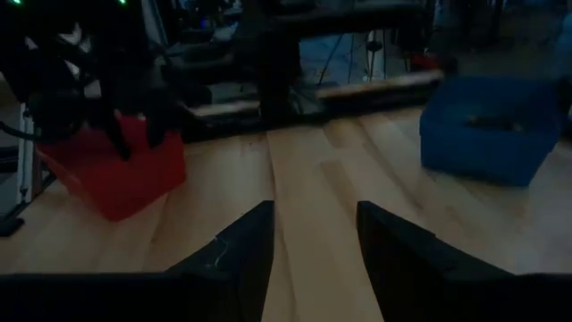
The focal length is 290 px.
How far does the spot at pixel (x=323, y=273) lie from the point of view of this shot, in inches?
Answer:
9.7
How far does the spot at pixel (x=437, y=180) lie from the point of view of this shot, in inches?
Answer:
13.3
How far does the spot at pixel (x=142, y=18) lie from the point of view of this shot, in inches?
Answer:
12.4
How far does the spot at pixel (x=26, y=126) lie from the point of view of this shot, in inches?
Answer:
16.4
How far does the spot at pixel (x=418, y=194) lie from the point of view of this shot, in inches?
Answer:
12.6
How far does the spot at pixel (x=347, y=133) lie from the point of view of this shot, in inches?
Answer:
18.4
